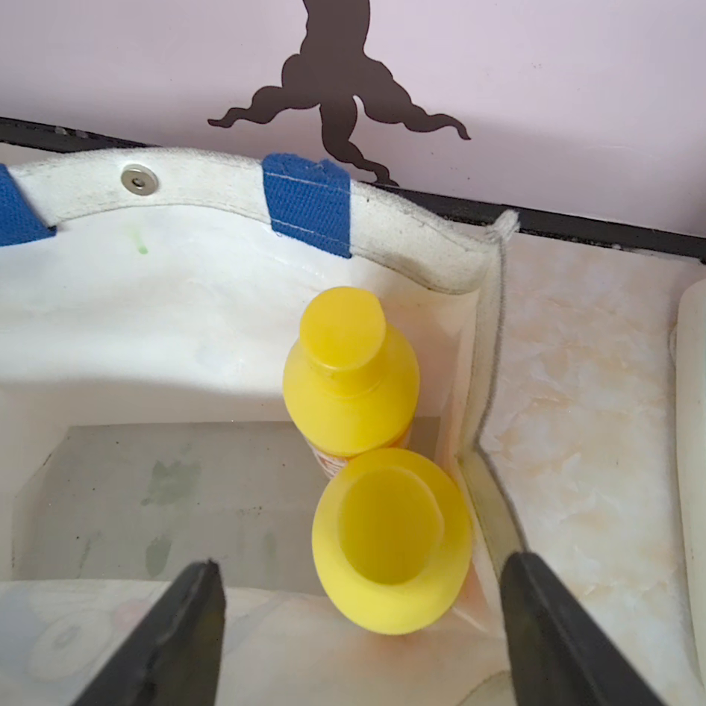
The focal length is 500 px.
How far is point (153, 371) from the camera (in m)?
0.341
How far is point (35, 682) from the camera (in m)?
0.171
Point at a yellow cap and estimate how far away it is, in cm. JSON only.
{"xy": [392, 519], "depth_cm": 15.0}
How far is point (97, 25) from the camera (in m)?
0.443
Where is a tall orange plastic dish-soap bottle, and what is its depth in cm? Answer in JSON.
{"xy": [353, 370], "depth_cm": 15.7}
